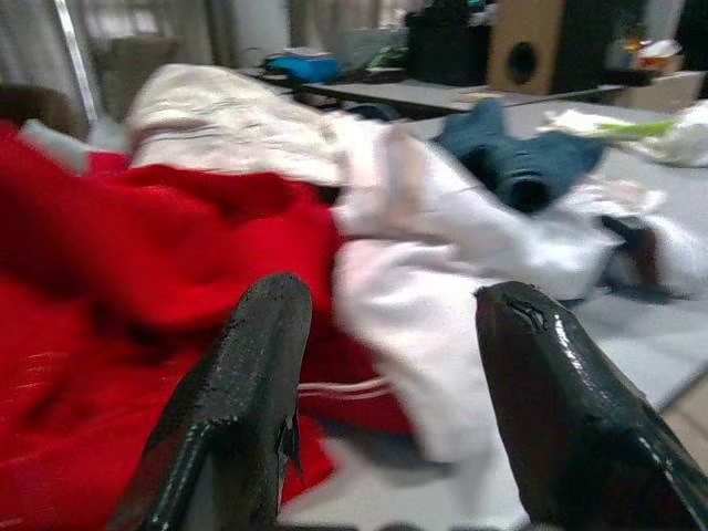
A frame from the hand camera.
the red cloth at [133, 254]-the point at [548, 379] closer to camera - the point at [548, 379]
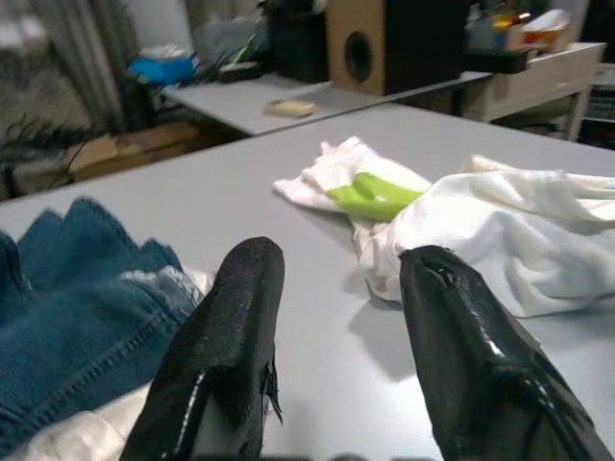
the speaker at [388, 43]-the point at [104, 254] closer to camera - the point at [104, 254]
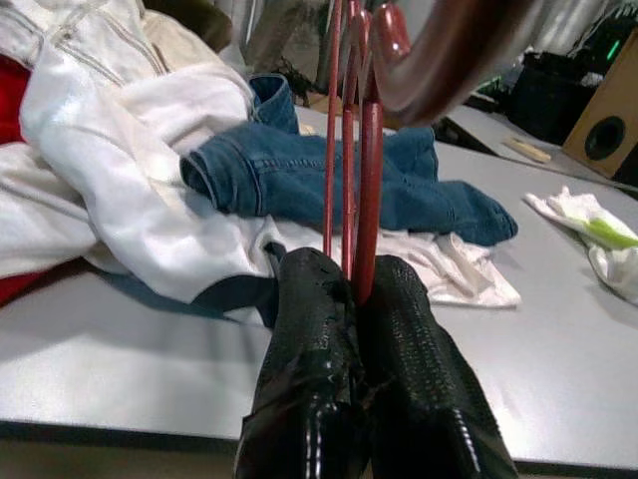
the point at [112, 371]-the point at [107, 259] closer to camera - the point at [112, 371]
